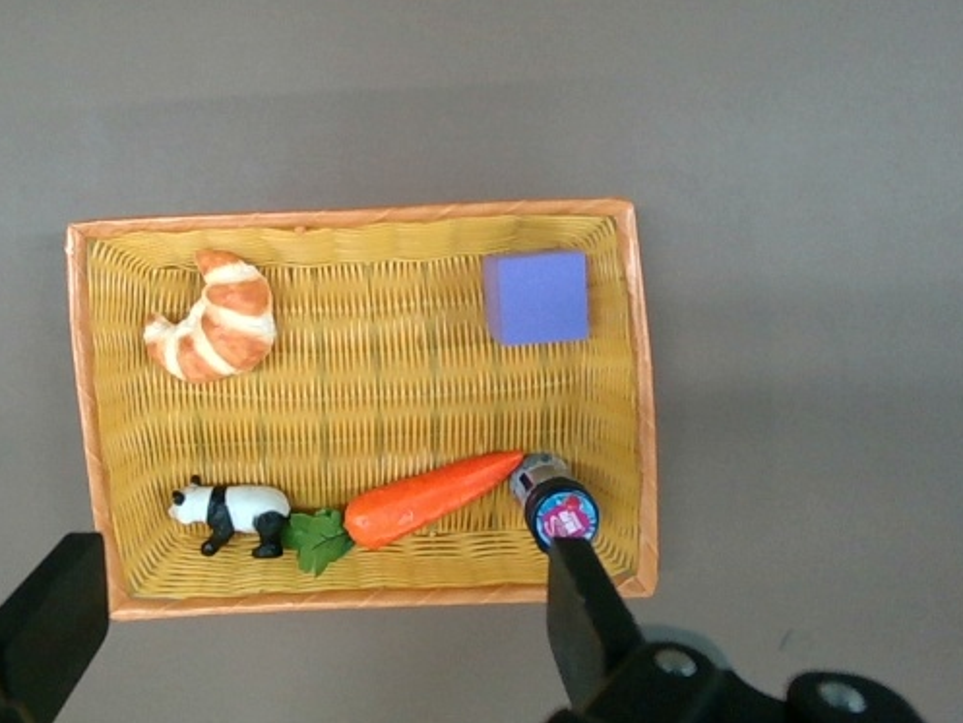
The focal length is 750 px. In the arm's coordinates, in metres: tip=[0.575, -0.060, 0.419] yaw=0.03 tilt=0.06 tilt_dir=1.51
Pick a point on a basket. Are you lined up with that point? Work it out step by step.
Basket: at (388, 384)
Going straight down, the gripper lands at: (359, 364)
Error right in the picture ~ 0.022 m
Error up in the picture ~ -0.017 m
Picture right, in the arm's axes = (cos(yaw), sin(yaw)) = (cos(0.03), sin(0.03)) = (1.000, 0.030)
Picture up, in the arm's axes = (-sin(yaw), cos(yaw)) = (-0.030, 1.000)
Move = error right * picture right + error up * picture up = 0.022 * (1.000, 0.030) + (-0.017) * (-0.030, 1.000) = (0.023, -0.016) m
New position = tip + move = (0.575, -0.060) + (0.023, -0.016) = (0.598, -0.076) m
Length of the move = sqrt(0.023**2 + (-0.016)**2) = 0.028 m
Lined up (within 0.02 m)? 0.028 >= 0.02, so no
